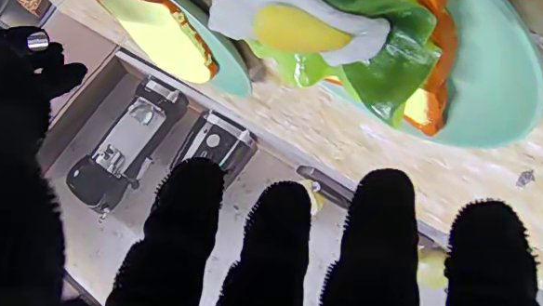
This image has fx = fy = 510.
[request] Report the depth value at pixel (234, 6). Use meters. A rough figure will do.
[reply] about 0.22m
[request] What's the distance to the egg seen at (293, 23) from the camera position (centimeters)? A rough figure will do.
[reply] about 22cm
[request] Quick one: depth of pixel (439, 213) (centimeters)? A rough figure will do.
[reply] about 50cm
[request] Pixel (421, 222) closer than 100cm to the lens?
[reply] yes
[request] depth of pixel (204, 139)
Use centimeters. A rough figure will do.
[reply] about 73cm
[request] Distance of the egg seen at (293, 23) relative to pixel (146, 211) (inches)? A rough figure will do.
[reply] about 21in
